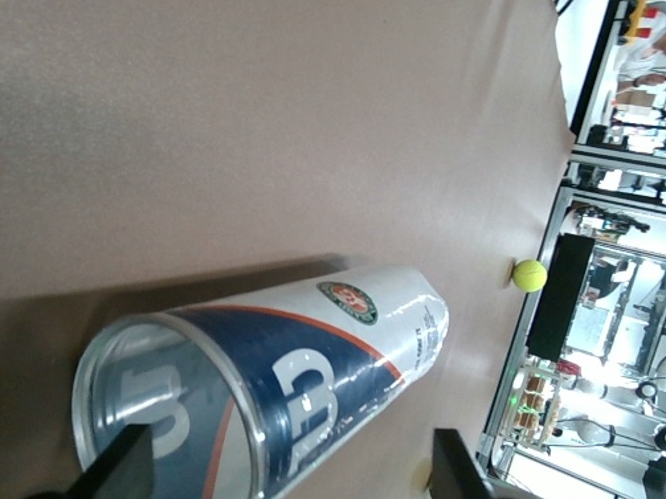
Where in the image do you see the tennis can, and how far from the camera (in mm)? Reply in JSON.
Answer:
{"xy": [269, 399], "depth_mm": 151}

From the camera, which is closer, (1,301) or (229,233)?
(1,301)

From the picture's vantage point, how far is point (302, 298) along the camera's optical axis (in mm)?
204

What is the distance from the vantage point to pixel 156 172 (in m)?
0.17

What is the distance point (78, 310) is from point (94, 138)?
54 millimetres

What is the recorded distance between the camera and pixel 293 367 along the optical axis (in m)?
0.17

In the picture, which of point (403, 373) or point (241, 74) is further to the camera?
point (403, 373)

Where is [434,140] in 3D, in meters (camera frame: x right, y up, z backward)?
(0.083, 0.088, -0.421)

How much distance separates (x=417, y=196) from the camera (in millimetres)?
421

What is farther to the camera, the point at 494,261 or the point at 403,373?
the point at 494,261

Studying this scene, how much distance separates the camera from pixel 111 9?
146 millimetres

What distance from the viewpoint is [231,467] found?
0.561 ft

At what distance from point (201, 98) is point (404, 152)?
0.21 metres

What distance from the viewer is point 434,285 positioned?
54.6 cm

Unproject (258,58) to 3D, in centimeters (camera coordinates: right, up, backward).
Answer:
(-3.0, 7.6, -20.7)

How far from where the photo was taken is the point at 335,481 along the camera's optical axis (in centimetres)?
43.0

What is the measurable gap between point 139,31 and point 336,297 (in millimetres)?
124

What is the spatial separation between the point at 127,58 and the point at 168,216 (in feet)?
0.18
